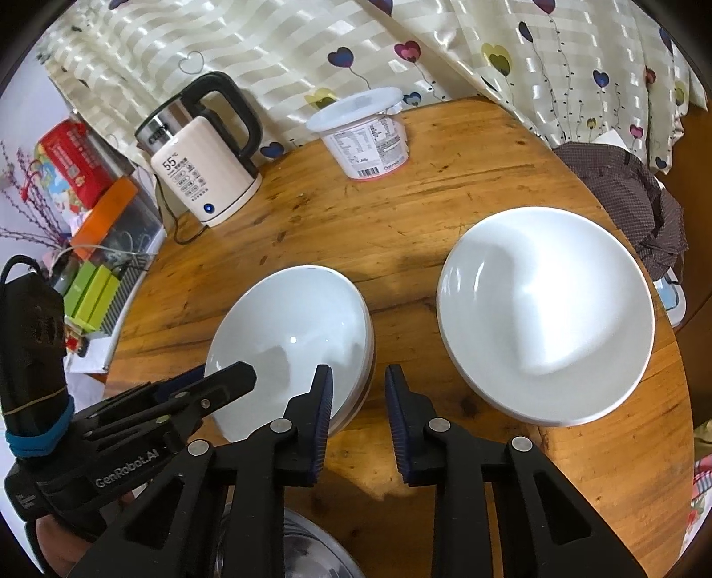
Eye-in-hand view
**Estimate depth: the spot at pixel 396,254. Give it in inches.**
approx. 8.9 in

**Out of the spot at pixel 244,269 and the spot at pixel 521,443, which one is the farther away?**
the spot at pixel 244,269

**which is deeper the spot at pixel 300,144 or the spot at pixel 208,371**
the spot at pixel 300,144

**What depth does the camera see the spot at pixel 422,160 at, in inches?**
approx. 11.4 in

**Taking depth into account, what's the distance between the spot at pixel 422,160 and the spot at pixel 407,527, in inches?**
approx. 13.8 in

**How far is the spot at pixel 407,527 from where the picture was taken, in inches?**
approx. 4.5 in

